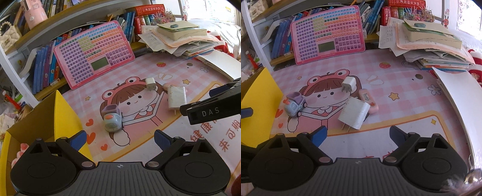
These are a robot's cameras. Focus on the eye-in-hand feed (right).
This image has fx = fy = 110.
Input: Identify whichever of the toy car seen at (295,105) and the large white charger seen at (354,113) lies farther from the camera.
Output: toy car
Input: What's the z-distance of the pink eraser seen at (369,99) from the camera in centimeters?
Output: 23.8
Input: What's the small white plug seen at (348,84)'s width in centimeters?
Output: 3.7
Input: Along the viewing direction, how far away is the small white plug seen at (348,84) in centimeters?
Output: 27.2
